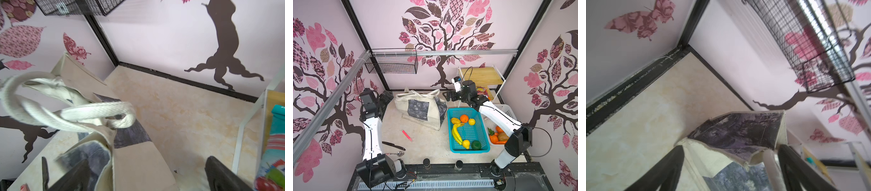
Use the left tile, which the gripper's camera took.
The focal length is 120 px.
How deep is the handles seen at (93, 114) relative to the fingertips, in the gripper's pointing direction? Answer: Approximately 60 mm.
Which way should the end effector shift to line up with the handles seen at (93, 114), left or right? Answer: The handles seen at (93, 114)? left.
